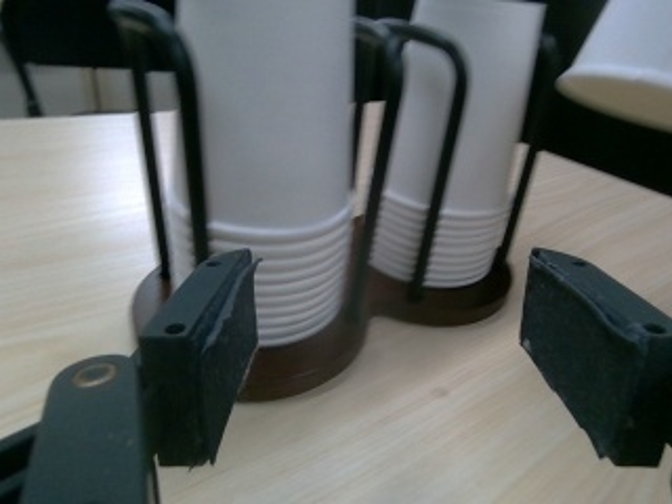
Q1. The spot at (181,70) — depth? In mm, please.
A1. Close to 122 millimeters.

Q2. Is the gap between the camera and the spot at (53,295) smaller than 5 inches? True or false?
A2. False.

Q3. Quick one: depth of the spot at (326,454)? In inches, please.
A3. It's 6.3 inches away.

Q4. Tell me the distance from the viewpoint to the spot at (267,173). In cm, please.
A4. Approximately 15.2 centimeters.

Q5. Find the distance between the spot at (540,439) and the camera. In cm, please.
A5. Maybe 17.3 centimeters.

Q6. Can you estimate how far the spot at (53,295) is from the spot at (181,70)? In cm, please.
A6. Best guess: 15.3 centimeters.

